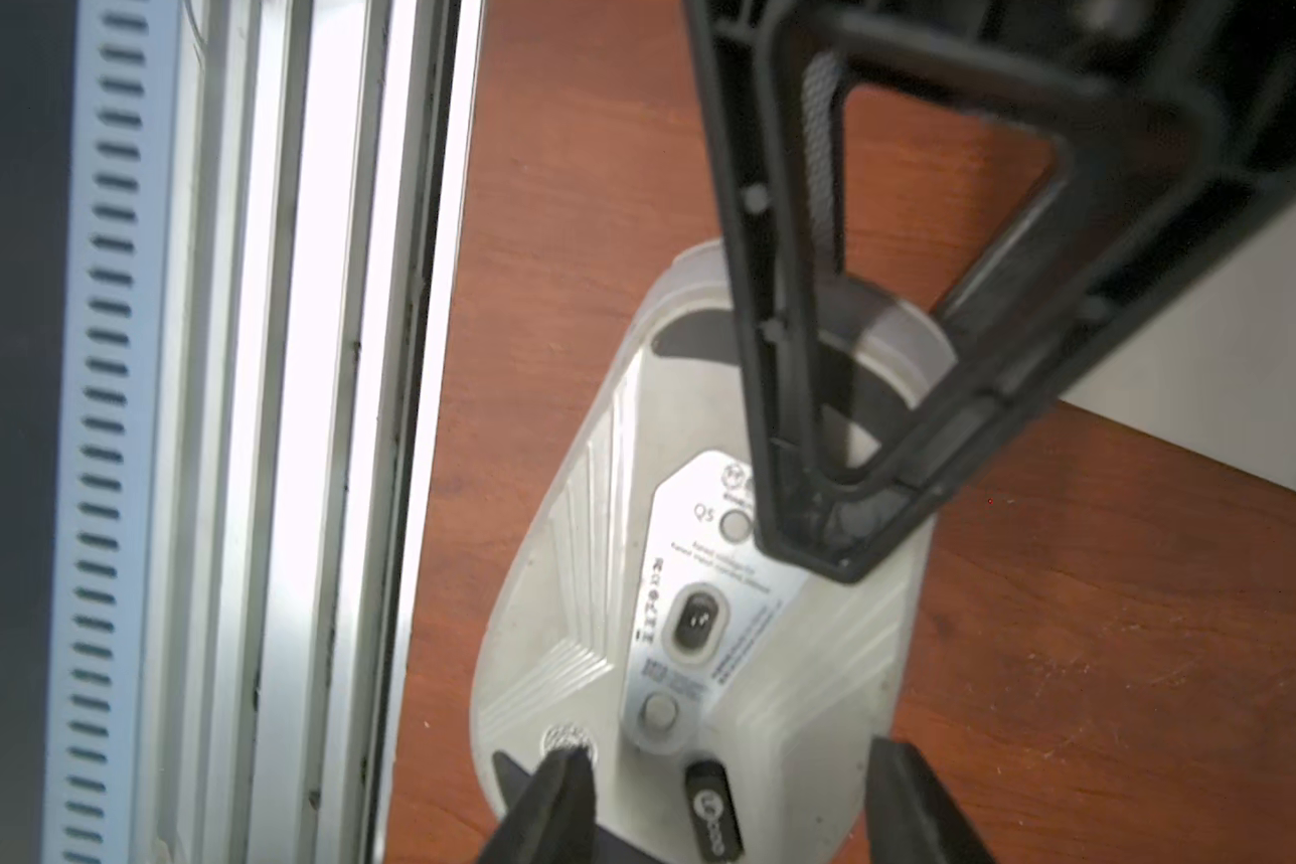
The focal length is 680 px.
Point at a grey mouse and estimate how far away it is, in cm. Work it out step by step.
Location: (554, 624)
Edge pixels: (533, 517), (900, 692)
Span in the image = √((900 - 533)² + (692 - 517)²) = 407 px
True span ≈ 5.9 cm
Distance = focal length × true span / span in the image = 680 × 5.9 / 407 = 9.9 cm
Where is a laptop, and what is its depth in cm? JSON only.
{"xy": [1265, 394], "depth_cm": 23.6}
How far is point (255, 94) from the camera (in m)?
0.245
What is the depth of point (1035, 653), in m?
0.260
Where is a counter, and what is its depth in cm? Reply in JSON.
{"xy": [1211, 749], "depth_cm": 26.1}
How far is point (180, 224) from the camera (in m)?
0.253
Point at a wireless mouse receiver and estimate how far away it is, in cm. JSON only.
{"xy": [714, 820], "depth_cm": 10.0}
